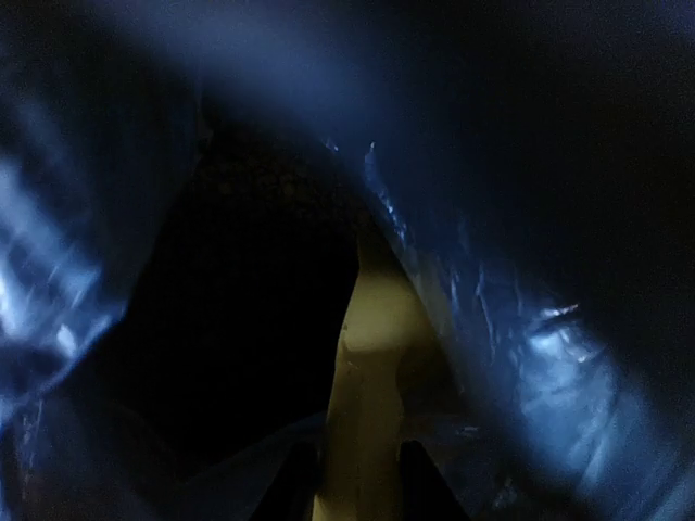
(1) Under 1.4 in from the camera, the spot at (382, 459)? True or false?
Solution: false
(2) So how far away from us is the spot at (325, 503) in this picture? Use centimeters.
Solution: It's roughly 7.0 cm from the lens.
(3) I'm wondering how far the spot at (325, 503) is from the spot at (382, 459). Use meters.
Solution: Estimated: 0.018 m.
